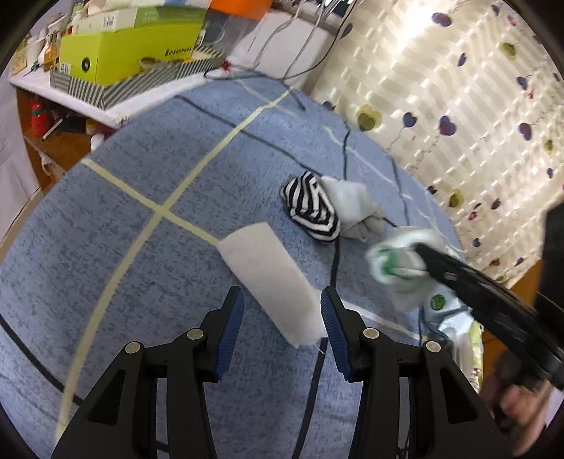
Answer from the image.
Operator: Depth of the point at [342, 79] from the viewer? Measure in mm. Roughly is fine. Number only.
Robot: 407
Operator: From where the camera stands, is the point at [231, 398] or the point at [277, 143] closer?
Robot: point at [231, 398]
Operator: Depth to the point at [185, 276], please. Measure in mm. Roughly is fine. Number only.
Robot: 140
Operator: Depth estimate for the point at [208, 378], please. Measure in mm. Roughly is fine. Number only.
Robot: 65
